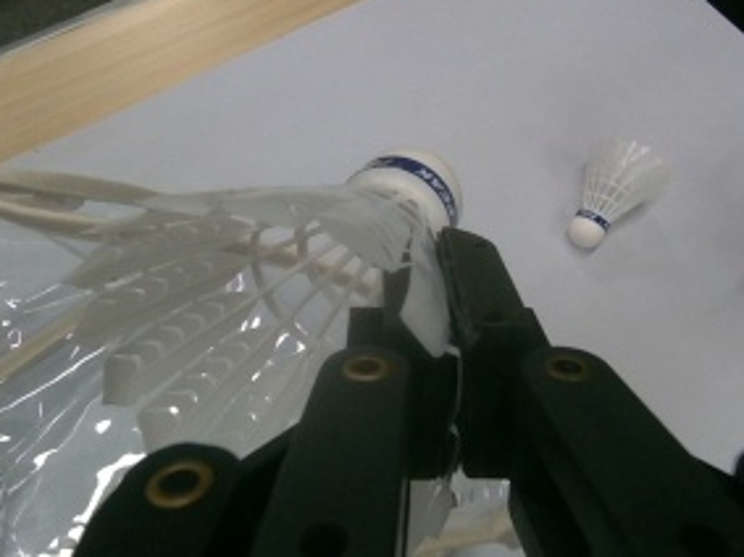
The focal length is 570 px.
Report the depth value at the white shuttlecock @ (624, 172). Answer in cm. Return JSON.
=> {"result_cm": 41.2}
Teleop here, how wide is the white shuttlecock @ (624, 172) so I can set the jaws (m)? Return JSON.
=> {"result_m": 0.042}
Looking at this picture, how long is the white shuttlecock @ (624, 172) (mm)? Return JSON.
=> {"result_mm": 79}
